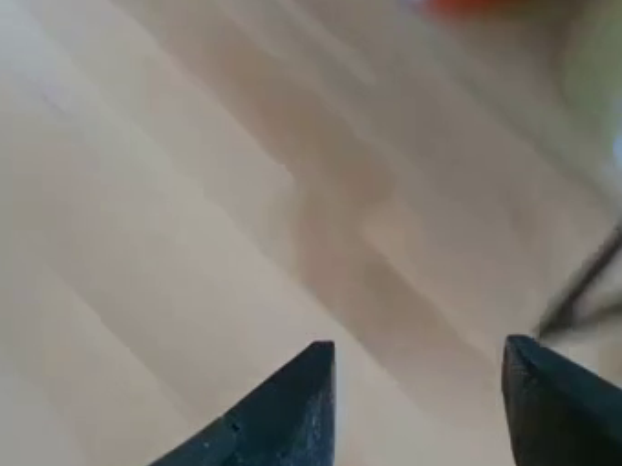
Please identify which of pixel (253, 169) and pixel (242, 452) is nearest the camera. pixel (242, 452)
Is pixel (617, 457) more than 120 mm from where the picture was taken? No.
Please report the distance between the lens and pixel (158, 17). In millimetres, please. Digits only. 413
